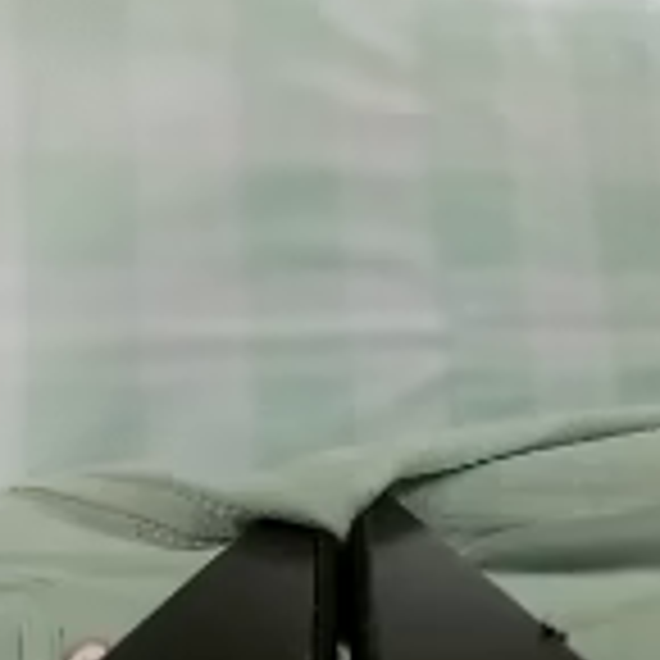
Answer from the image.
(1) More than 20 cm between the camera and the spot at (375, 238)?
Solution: yes
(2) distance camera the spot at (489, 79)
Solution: around 43.9 cm
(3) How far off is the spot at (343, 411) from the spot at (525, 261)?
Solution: around 10.0 cm
